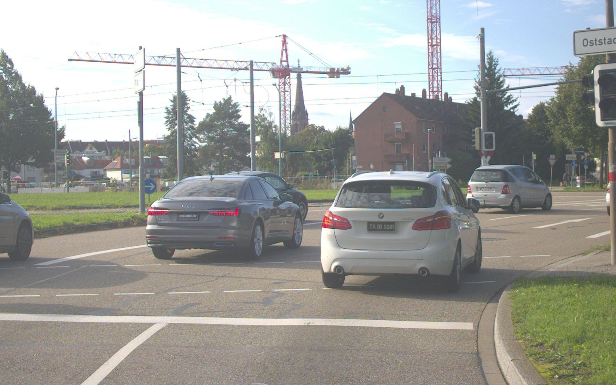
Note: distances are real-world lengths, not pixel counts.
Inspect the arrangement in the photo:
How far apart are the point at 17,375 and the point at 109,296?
209 inches

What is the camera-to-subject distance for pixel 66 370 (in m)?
8.59

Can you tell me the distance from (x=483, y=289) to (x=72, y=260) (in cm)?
745

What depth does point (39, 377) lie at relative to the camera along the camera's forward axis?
8.37 meters

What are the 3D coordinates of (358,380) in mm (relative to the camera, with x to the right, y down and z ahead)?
(401, 1442, 8318)

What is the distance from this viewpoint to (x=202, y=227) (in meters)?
17.7

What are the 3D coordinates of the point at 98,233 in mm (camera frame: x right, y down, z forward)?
(-4940, 1070, 26171)

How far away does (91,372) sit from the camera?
841cm

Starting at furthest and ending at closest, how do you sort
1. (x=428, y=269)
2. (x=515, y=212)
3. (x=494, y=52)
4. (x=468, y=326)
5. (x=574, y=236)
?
(x=494, y=52)
(x=515, y=212)
(x=574, y=236)
(x=428, y=269)
(x=468, y=326)

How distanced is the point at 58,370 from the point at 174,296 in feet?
16.7

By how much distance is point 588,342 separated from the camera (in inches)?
338

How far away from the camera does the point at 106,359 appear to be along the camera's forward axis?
9.01 metres

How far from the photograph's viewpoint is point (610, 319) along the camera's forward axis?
10128 mm

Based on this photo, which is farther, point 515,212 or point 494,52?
point 494,52

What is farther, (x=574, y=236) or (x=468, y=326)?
(x=574, y=236)

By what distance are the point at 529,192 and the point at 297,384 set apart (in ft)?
92.1

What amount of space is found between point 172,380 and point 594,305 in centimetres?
487

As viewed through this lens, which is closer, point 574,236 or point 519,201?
point 574,236

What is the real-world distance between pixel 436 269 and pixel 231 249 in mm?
5248

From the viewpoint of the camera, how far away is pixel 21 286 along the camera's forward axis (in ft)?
48.3

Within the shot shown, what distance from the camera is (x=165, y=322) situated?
1119 cm

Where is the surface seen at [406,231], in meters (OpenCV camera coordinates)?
(1.23, 0.52, 13.54)

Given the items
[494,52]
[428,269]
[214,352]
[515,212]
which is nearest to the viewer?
[214,352]
